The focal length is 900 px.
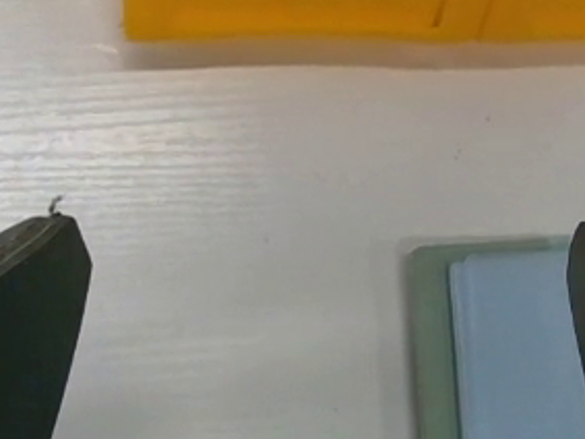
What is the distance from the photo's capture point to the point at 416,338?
323 millimetres

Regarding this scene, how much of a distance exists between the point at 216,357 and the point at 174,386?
16mm

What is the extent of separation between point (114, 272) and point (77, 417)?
0.154 ft

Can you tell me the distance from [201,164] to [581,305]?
0.633ft

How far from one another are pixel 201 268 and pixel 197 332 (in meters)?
0.021

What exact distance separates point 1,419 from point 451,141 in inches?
9.40

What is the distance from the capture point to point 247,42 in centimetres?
31.9

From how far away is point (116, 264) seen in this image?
30.4cm

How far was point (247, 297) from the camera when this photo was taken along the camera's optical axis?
31.3 centimetres

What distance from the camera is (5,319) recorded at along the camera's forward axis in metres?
0.121

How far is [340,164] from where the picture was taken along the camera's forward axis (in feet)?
1.059

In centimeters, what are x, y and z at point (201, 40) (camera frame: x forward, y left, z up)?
(30.4, 3.1, 6.1)

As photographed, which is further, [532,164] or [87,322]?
[532,164]

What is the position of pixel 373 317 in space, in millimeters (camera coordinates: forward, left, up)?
(321, -29, -34)

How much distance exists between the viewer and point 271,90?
0.319 metres

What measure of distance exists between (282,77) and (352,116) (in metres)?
0.029

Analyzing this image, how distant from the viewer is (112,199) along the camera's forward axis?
30.5cm

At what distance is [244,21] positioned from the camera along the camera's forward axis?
0.297 metres

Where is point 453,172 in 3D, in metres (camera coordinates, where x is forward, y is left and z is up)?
(0.331, -0.060, 0.018)
